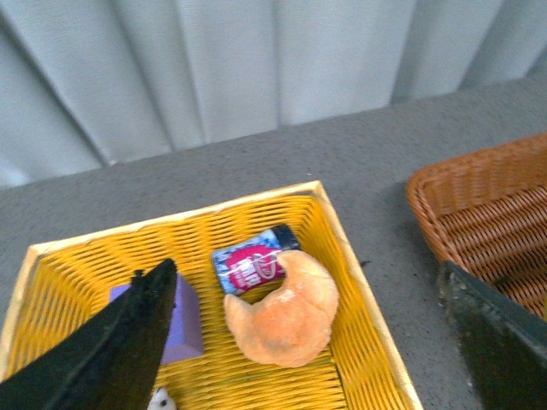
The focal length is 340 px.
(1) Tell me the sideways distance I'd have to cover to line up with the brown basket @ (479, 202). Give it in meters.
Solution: 0.218 to the right
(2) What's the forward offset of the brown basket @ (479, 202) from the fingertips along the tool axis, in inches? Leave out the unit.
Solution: 9.7
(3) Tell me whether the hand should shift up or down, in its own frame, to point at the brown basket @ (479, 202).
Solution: down
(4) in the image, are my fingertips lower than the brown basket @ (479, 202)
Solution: yes
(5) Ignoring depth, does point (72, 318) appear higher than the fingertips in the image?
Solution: no
